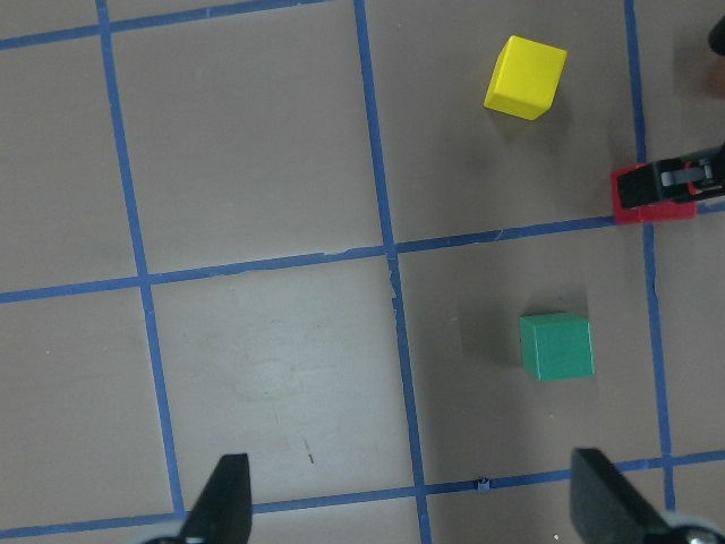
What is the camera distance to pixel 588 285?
1.635ft

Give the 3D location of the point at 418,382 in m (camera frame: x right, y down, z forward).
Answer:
(0.050, 0.109, 0.510)

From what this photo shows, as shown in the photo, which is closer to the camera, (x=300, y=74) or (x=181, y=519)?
(x=300, y=74)

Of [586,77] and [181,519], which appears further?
[181,519]

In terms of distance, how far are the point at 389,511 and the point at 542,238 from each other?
307 mm

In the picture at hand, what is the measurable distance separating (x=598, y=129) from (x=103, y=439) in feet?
1.858

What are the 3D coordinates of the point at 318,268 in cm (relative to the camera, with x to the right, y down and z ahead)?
(-4.7, -0.3, 50.4)

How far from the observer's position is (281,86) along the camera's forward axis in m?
0.492

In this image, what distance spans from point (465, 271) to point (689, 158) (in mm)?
205

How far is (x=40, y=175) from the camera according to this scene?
0.504 meters

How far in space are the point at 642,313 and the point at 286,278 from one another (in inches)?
13.50

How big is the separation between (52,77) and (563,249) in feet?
1.681

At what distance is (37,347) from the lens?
518mm

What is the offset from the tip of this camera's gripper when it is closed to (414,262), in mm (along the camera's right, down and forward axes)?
(33, -67, 341)

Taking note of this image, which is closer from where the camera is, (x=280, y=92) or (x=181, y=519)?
(x=280, y=92)

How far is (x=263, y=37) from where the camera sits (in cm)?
48.9

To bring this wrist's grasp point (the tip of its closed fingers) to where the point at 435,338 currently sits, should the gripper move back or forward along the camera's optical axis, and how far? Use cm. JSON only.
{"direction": "forward", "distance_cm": 34.6}

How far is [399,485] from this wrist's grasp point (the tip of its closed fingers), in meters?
0.391

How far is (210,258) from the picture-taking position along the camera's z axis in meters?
0.506

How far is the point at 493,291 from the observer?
19.74 inches

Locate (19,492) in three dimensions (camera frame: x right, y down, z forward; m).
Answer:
(-0.354, 0.225, 0.530)

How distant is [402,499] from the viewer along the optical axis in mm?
520

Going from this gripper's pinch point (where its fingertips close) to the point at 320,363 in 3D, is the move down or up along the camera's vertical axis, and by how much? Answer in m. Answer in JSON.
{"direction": "down", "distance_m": 0.032}

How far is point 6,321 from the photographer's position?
51.7 centimetres

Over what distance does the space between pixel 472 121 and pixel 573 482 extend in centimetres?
40.0
